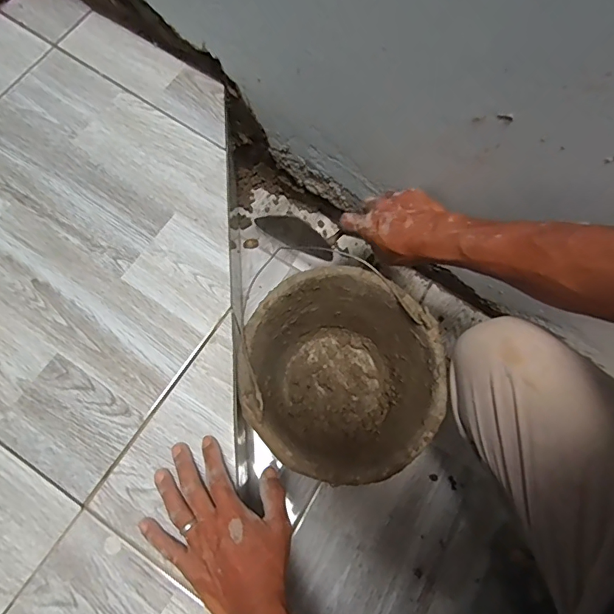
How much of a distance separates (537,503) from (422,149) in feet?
1.203

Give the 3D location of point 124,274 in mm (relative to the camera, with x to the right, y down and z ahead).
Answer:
(-205, -36, 519)

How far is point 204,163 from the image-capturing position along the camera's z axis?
1.842 feet

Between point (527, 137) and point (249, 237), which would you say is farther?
point (249, 237)

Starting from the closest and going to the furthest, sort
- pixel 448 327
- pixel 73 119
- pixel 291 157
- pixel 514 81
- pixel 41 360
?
1. pixel 514 81
2. pixel 41 360
3. pixel 73 119
4. pixel 291 157
5. pixel 448 327

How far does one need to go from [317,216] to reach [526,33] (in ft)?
1.453

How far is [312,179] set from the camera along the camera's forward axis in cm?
67.5

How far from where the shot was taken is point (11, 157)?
55.7 cm

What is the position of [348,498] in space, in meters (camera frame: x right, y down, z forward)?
(0.057, 0.263, 0.636)

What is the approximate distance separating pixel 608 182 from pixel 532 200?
0.071m

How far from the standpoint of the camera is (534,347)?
0.459 m

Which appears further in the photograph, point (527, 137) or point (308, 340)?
point (308, 340)

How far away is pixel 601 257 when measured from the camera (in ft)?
1.190

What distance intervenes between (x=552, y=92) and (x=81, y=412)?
0.522 metres

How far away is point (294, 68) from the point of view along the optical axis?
19.61 inches

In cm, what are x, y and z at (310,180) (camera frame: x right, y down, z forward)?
(0.5, -18.6, 68.1)

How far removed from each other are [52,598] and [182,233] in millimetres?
381

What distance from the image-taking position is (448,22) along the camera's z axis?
1.200 ft

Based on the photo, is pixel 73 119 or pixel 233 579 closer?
pixel 233 579

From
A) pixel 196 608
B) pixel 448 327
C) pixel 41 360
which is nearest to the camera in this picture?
pixel 196 608

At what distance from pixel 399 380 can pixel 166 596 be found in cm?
36.1

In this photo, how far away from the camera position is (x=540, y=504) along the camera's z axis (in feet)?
1.394

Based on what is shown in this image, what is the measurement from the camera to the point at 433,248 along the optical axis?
476 mm
